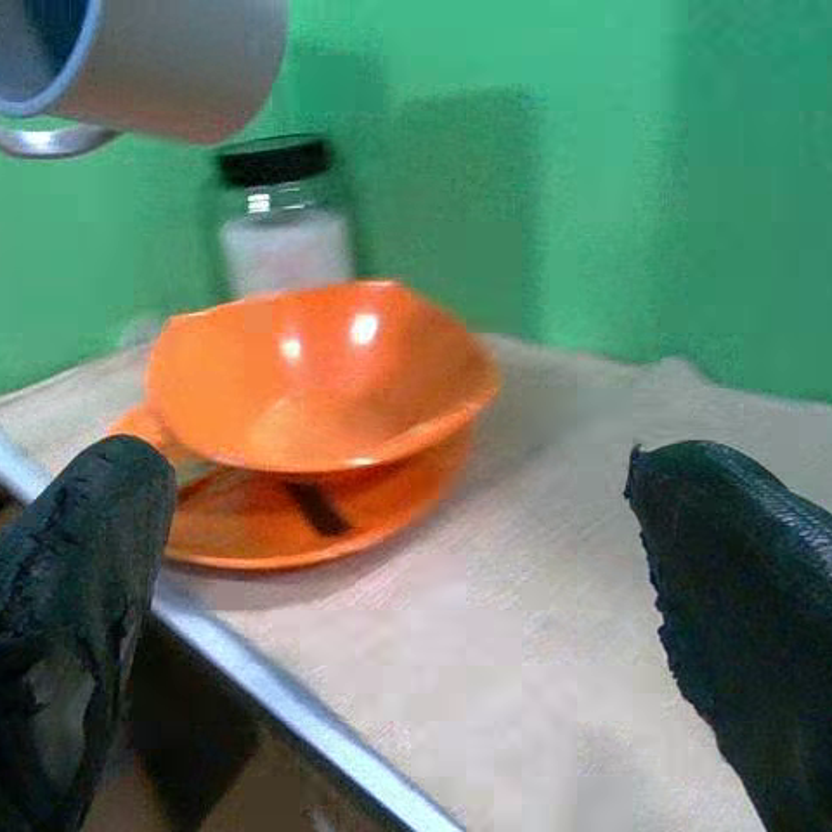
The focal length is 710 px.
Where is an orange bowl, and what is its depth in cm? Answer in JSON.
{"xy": [342, 377], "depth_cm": 44.2}
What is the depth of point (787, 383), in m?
0.393
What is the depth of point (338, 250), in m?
0.569
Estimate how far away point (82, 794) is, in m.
0.067
